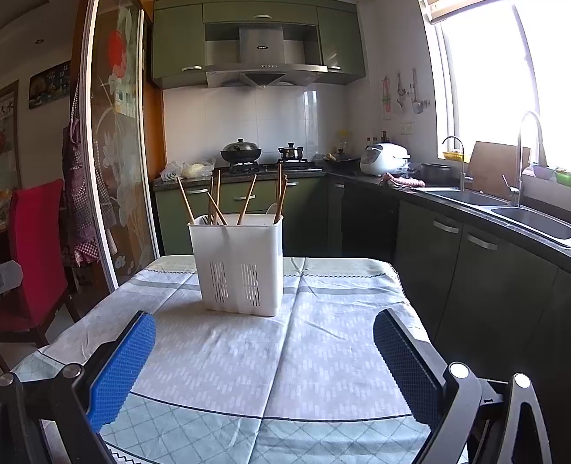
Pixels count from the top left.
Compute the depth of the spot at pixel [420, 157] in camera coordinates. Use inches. Roughly 64.6 inches.
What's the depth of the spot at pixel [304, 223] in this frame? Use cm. Looks like 203.2 centimetres.
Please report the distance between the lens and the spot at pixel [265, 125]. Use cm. Somewhere near 227.2 centimetres.
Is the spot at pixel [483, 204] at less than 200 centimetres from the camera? yes
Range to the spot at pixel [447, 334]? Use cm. Estimated at 85.0 centimetres.
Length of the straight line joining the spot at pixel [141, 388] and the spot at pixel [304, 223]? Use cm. Around 182.3 centimetres.
